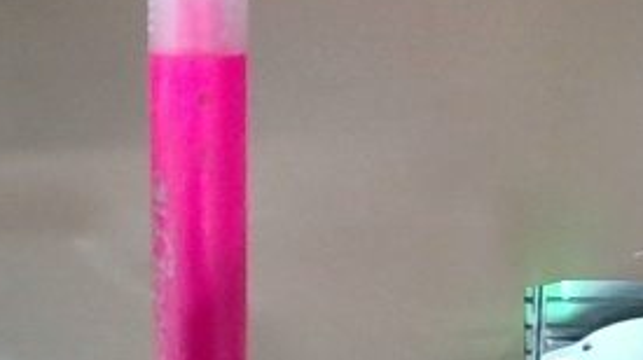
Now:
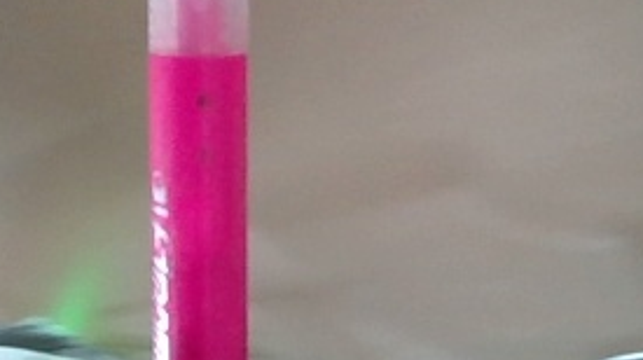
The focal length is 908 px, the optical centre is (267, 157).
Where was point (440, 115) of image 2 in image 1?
[70, 161]
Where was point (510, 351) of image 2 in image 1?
out of view
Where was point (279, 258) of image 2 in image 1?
out of view
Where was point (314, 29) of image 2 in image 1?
out of view
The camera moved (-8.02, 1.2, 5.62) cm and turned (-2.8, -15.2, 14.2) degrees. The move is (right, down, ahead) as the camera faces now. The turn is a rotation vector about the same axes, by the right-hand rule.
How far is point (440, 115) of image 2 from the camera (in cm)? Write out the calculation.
Same point in image 1: (70, 161)
Lens distortion: small
With the camera's turn undone = (70, 161) rotated by (2.8, 15.2, -14.2) degrees = (313, 135)
Shift in x = 313 − 440 = -127 px
Pixels from centre = 313 − 267 = 46 px
Depth = (focal length × move right − pixels from centre × move ahead) ÷ shift = (908 × (-8.02) − 46 × 5.62) ÷ (-127) = (-7282.16 − 258.52) ÷ (-127) = -7540.68 ÷ (-127) = 59.4 cm
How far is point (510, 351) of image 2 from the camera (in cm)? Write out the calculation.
Same point in image 1: out of view, so can't triangulate
Estimated depth ≈ 88.0 cm
